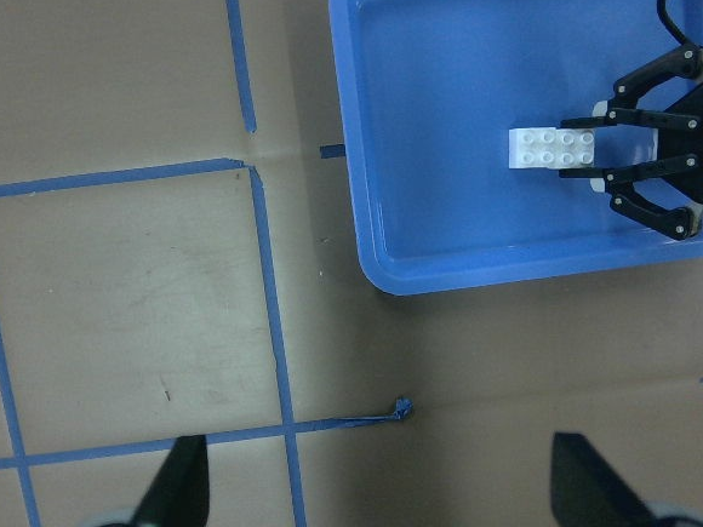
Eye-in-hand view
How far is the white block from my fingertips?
I estimate 0.360 m.
